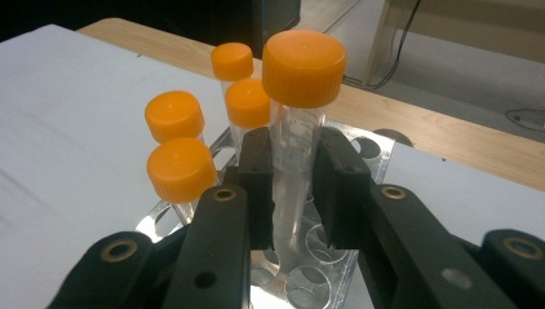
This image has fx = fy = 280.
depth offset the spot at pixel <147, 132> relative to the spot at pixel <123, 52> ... -11cm
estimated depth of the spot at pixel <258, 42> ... 155cm
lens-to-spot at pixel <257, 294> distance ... 12cm
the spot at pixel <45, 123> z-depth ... 30cm
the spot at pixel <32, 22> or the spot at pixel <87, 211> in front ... The spot at pixel <87, 211>
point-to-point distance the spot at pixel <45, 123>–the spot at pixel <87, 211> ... 14cm
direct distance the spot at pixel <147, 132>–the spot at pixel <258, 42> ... 140cm
